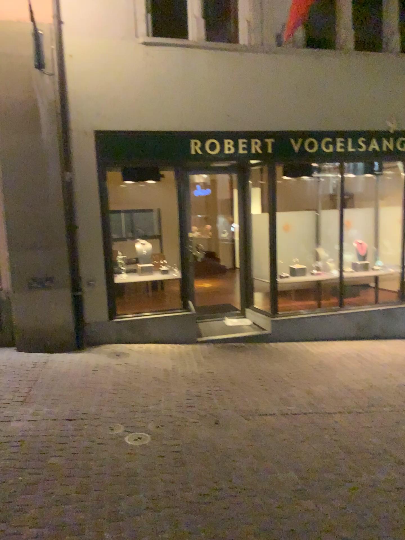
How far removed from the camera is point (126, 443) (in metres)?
3.35

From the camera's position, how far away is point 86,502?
260 centimetres

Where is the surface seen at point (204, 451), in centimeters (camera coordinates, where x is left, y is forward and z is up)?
(-2, 328, -137)

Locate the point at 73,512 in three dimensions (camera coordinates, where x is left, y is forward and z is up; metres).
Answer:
(0.71, 2.50, -1.38)

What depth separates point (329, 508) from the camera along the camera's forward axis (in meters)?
2.67

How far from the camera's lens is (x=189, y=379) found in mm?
4797

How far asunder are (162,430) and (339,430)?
1.47m

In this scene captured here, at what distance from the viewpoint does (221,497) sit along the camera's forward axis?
2.72m

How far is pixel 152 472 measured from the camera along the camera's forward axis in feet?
9.71

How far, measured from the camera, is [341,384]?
15.8 ft

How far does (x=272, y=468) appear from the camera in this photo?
3090mm

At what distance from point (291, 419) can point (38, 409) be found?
2189mm

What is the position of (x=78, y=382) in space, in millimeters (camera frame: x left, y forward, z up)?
(1249, 4531, -1190)

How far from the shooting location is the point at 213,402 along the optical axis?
4.21 metres
